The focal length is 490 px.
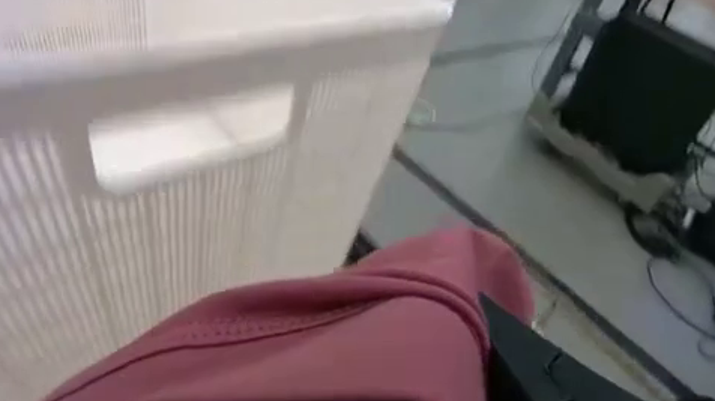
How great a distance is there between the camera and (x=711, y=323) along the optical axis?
5.141ft

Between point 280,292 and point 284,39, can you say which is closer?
point 280,292

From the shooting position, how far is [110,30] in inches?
19.76

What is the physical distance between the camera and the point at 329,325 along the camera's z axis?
3.17 inches

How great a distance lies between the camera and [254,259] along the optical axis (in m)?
0.287

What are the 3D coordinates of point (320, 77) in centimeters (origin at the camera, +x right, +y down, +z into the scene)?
(-1.5, -5.3, 21.6)

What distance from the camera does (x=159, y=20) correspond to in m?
0.508

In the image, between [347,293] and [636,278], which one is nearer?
[347,293]

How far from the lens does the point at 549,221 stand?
180.0 cm

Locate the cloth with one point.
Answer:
(301, 361)

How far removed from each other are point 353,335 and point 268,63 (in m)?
0.141

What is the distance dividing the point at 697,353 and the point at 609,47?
1111 millimetres

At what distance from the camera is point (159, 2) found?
1.637 feet

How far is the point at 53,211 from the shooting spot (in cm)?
17.8

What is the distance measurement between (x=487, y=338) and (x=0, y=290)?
18.6 centimetres

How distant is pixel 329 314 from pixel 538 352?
35 millimetres

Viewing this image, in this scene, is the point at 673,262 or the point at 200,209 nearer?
the point at 200,209

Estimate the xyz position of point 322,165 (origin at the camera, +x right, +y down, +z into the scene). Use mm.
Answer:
(-18, -18, 267)
